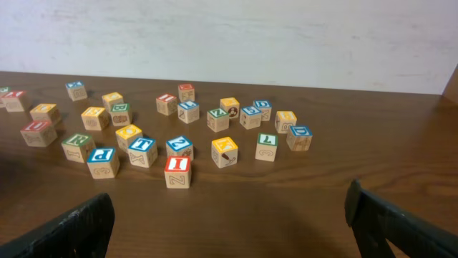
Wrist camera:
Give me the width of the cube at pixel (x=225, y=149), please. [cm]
3.9 cm
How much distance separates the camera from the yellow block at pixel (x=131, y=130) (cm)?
35.7 cm
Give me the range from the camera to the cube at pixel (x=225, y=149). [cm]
32.8 cm
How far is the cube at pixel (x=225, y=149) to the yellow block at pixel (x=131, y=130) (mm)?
150 mm
